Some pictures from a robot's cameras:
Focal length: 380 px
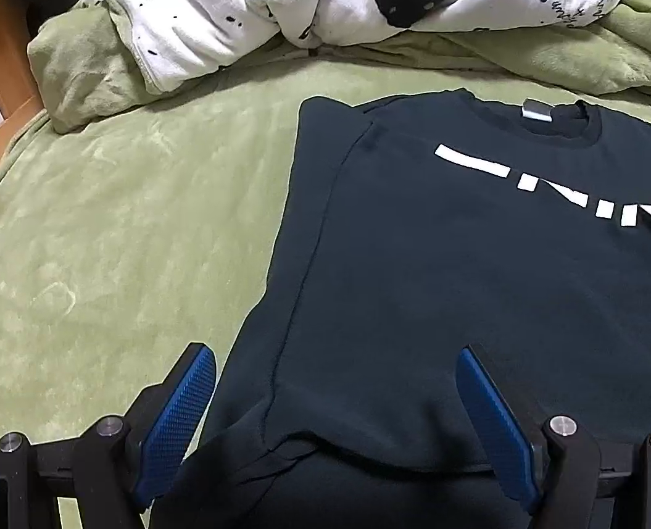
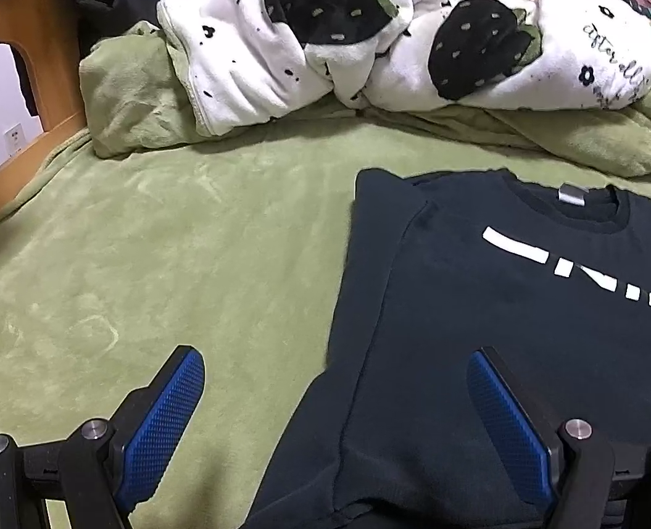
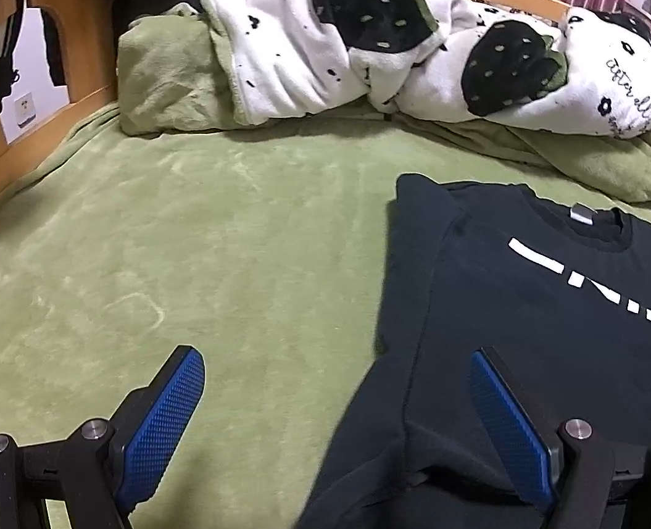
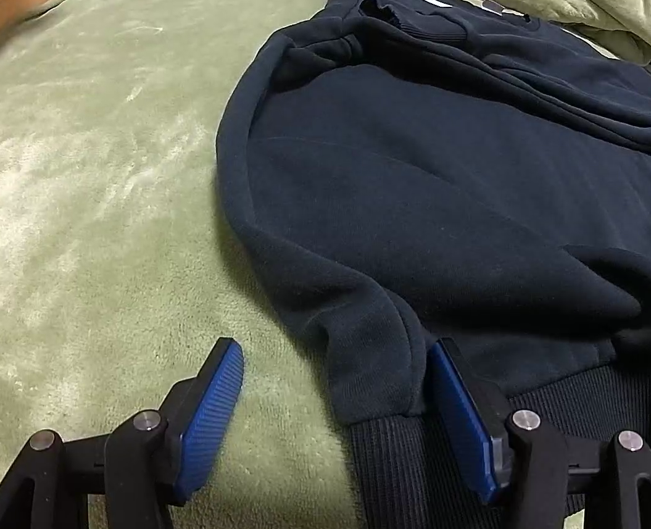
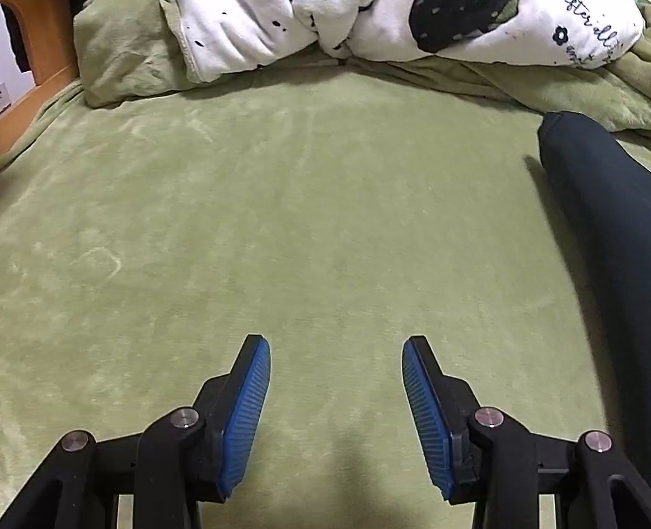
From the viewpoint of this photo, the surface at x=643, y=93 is 37.4 centimetres away.
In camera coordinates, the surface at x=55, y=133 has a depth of 40.0 centimetres.
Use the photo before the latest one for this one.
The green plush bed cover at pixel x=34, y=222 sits 13.9 centimetres from the camera.
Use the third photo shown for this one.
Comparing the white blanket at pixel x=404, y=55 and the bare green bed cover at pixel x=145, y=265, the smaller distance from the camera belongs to the bare green bed cover.
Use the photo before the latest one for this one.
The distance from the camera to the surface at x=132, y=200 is 15.3 centimetres.
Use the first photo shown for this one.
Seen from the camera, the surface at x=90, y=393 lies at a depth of 18.8 centimetres.
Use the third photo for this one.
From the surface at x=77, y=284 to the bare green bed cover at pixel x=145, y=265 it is 6.5 centimetres.
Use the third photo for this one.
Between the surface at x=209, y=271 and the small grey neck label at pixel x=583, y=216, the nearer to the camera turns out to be the surface at x=209, y=271.
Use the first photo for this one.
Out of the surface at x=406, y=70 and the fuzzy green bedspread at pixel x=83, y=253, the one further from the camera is the surface at x=406, y=70.
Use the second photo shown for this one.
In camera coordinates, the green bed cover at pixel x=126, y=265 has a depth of 30.0 centimetres.
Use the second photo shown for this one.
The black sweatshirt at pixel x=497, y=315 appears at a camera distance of 23.2 centimetres.
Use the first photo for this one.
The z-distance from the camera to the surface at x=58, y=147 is 39.1 centimetres.
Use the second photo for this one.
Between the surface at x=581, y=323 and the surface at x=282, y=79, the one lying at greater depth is the surface at x=282, y=79.
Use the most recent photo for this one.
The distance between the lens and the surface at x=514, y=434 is 7.1 centimetres.
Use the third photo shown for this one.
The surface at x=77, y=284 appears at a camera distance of 27.0 centimetres.
